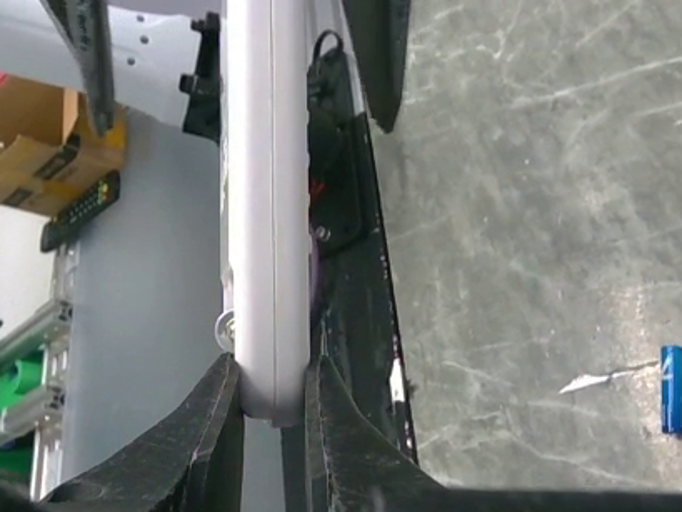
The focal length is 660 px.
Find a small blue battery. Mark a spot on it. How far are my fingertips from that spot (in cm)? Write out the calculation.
Where the fingertips would meet: pixel (275, 369), depth ≈ 14.9 cm
Small blue battery: pixel (674, 357), depth ≈ 31.9 cm
Ahead = object depth - fingertip depth = 31.9 - 14.9 = 17.0 cm
Right of the fingertips ≈ 18.9 cm
Down from the fingertips ≈ 1.6 cm
Total distance = √(ahead² + right² + down²) = √(17.0² + 18.9² + 1.6²) = 25.5 cm
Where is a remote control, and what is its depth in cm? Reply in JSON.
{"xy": [62, 229], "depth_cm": 91.2}
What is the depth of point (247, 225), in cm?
13.0
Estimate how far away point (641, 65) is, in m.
0.382
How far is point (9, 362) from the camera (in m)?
0.954
